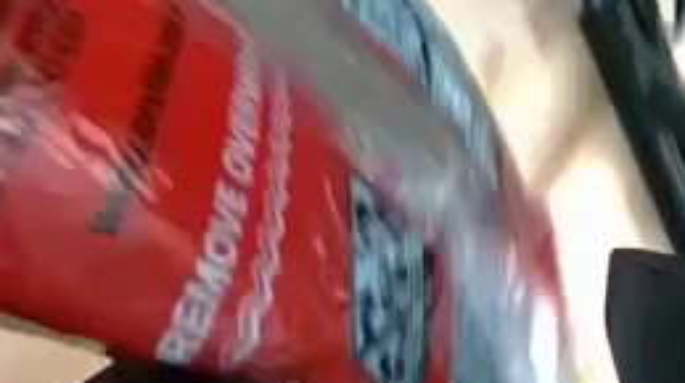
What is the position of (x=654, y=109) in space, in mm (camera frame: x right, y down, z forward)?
(188, -49, 508)

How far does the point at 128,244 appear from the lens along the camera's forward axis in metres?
0.091

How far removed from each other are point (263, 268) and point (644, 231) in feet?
1.484

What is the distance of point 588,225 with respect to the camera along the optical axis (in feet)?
1.505

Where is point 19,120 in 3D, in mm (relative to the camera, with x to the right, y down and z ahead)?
(-32, -7, 85)

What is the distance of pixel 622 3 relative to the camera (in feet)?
1.620

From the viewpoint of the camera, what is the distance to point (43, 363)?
22.7 cm

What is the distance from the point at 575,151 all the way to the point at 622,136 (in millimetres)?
68

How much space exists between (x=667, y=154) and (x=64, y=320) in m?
0.477

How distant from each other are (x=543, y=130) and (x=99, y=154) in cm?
38.3

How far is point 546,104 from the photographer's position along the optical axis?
456 millimetres

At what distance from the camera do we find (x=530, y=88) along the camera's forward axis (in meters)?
0.445

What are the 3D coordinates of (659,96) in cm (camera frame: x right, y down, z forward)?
(19.1, -5.7, 50.7)

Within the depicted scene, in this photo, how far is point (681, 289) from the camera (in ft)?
0.274

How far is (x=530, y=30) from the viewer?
1.506 ft

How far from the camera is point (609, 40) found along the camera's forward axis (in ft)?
1.648
